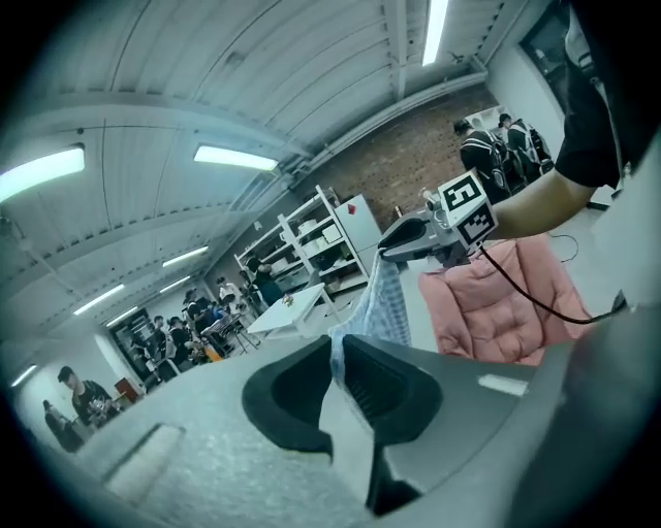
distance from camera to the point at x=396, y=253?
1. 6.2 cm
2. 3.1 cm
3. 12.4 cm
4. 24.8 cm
4. 24.8 cm
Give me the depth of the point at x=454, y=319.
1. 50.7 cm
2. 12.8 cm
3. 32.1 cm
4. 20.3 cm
1. 50.7 cm
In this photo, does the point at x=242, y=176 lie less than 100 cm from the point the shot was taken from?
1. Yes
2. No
2. No
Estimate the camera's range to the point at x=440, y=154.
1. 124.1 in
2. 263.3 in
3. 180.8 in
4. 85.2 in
4. 85.2 in
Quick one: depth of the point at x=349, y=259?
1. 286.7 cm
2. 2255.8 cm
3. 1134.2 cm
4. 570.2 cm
1. 286.7 cm
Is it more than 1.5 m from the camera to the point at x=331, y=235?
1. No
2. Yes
2. Yes
